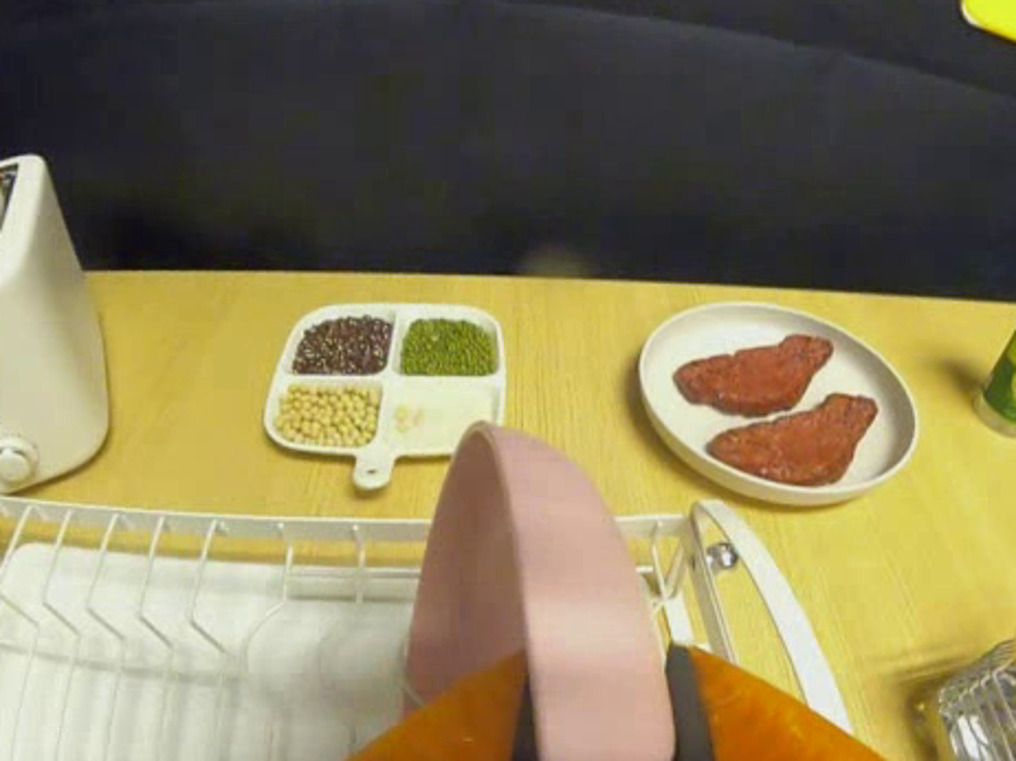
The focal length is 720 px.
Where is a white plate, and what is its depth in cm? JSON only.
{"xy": [733, 324], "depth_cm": 53.9}
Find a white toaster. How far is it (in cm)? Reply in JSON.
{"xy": [9, 309], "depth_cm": 27.5}
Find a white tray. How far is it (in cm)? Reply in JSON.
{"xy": [449, 401], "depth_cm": 44.5}
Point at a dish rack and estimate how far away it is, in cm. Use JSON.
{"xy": [135, 660], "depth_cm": 27.0}
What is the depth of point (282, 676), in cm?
28.6
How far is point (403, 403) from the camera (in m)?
0.436
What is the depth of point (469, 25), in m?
0.489
